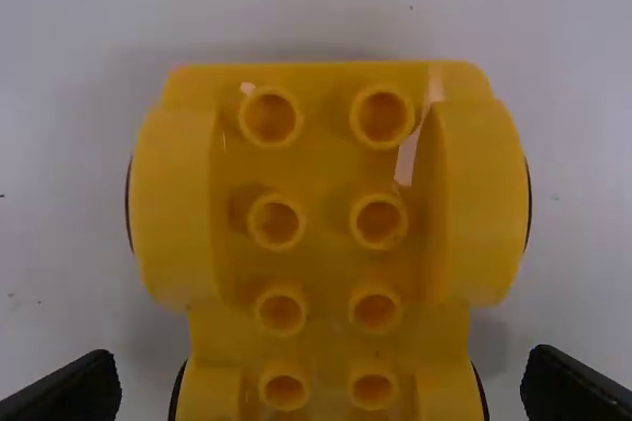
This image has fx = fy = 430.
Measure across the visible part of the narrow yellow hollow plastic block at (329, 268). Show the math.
Real size ≈ 5.2 cm
Endpoints: (140, 268), (517, 268)
Size in pixels = 517 − 140 = 377 px
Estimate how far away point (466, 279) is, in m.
0.059
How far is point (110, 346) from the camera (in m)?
0.102
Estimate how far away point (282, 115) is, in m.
0.061
